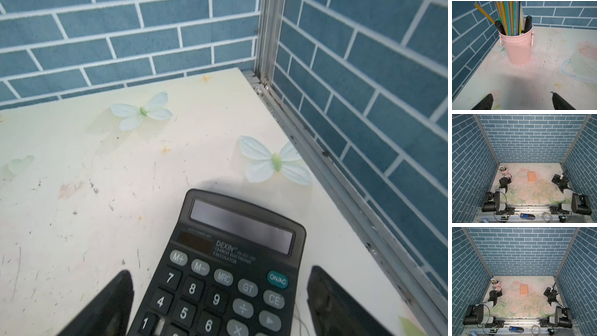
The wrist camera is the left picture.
* **the black plastic calculator at [236, 254] offset from gripper (L/R):** 0.7 inches to the right
